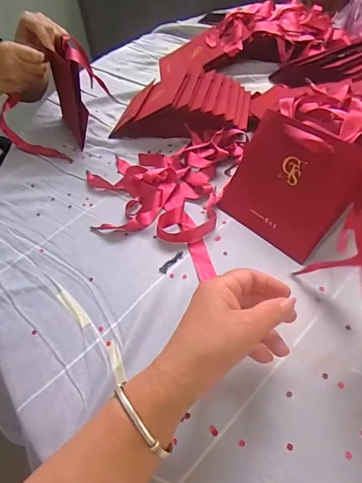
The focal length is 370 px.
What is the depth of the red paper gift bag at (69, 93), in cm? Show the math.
Edges: (56, 41), (84, 144)
Physical size ≈ 17.8 cm
Size in pixels = sqrt((84 - 56)^2 + (144 - 41)^2) = 107 px
Depth = focal length * physical size / size in pixels = 370 * 17.8 / 107 = 61.6 cm
